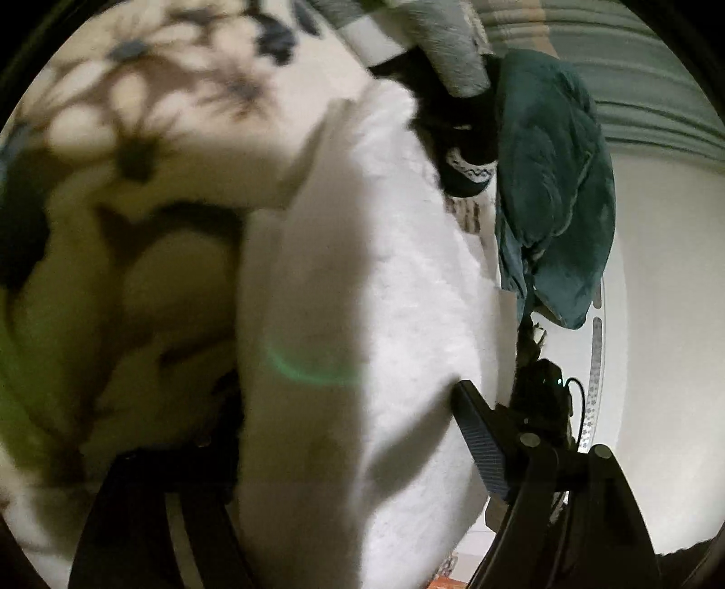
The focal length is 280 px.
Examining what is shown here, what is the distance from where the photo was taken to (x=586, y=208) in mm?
555

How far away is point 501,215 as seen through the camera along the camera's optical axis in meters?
0.452

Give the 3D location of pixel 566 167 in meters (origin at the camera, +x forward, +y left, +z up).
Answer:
(0.450, -0.450, 0.309)

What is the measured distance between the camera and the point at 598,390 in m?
0.631

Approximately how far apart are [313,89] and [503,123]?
491 mm

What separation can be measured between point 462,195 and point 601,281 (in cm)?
92.3

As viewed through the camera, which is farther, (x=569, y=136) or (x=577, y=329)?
(x=577, y=329)

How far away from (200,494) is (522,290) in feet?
2.084

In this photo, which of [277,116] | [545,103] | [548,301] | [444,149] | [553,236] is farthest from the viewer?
[548,301]

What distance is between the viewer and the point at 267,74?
2.79 inches

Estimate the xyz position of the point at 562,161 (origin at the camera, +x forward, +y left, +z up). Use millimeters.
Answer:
(436, -426, 311)

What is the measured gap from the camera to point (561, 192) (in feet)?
1.546

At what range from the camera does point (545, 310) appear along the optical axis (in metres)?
0.782

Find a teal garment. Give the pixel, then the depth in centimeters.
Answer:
(552, 182), 43.5 centimeters

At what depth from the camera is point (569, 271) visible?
0.606 metres

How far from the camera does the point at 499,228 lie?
18.00 inches

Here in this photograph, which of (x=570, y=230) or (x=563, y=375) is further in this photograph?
(x=563, y=375)

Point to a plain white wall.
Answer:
[669,316]

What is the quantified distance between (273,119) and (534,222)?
0.535 metres
